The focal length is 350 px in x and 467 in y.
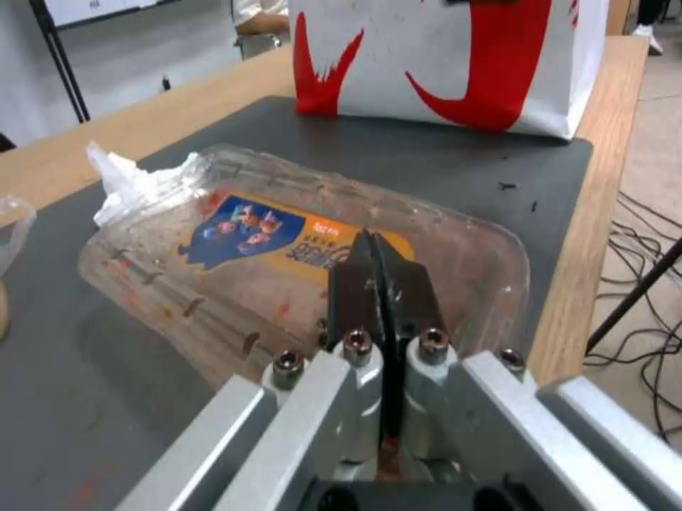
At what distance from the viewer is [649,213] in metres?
1.424

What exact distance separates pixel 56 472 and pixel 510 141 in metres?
0.339

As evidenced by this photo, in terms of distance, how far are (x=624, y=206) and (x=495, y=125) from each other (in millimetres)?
1608

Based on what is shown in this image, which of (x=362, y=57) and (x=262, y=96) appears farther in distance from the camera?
(x=262, y=96)

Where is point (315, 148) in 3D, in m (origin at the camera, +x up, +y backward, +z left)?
(0.080, -0.340, 0.024)

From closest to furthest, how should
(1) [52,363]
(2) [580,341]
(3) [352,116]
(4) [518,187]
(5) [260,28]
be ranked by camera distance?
(2) [580,341], (1) [52,363], (4) [518,187], (3) [352,116], (5) [260,28]

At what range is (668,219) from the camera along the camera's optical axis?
4.522 ft

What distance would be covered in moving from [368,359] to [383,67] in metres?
0.266

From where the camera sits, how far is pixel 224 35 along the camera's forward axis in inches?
117.49

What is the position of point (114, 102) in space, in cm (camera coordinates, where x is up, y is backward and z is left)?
(83.1, -246.1, 162.3)

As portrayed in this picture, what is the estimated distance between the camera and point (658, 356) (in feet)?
3.318

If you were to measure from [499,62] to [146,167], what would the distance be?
0.341 metres

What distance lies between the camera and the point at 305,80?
39.1 cm

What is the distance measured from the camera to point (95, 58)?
7.624ft

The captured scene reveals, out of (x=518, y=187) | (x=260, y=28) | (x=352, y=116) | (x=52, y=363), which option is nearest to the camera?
(x=52, y=363)

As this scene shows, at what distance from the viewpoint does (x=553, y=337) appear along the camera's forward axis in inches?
6.35

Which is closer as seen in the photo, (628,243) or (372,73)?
(372,73)

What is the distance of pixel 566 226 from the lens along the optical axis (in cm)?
21.2

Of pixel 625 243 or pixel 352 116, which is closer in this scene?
pixel 352 116

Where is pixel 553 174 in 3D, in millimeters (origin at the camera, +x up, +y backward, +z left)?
(46, -254, -158)

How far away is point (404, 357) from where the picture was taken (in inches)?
3.75

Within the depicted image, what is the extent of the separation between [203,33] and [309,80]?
2959 mm

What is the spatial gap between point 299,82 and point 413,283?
0.332 m
